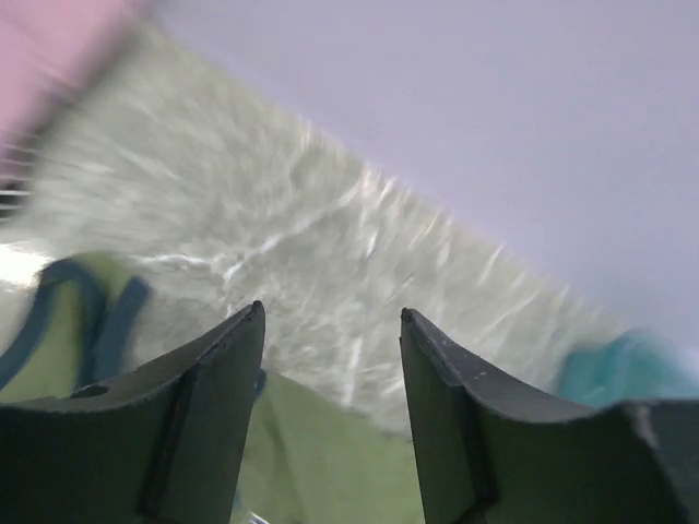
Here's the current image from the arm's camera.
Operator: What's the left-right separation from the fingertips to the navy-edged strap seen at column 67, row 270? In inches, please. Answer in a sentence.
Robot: The left/right displacement of the navy-edged strap seen at column 67, row 270 relative to the tool tip is 7.5 in to the left.
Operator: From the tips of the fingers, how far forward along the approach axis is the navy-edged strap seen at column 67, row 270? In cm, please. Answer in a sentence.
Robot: The forward offset of the navy-edged strap seen at column 67, row 270 from the gripper's fingertips along the gripper's pointing direction is 10.1 cm.
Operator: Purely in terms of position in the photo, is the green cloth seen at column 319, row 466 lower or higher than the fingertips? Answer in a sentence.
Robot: In the photo, the green cloth seen at column 319, row 466 appears lower than the fingertips.
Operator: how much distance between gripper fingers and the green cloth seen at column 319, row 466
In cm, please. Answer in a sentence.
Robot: The straight-line distance between the gripper tips and the green cloth seen at column 319, row 466 is 30.1 cm.
